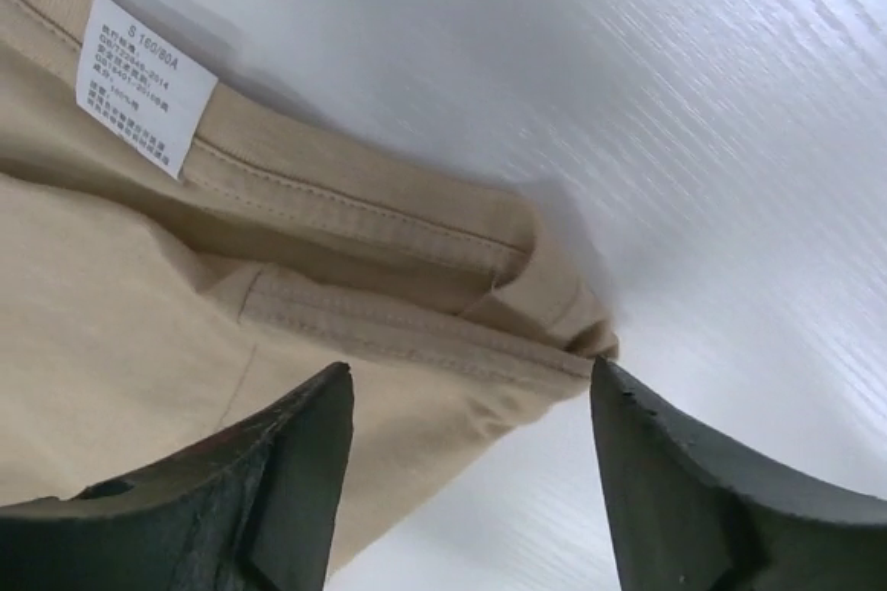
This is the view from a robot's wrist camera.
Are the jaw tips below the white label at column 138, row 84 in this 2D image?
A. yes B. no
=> A
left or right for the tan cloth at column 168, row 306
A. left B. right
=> A
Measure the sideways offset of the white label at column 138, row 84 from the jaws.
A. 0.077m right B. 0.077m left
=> B
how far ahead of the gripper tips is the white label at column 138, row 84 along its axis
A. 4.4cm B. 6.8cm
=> A
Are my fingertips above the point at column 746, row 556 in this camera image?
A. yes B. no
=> A
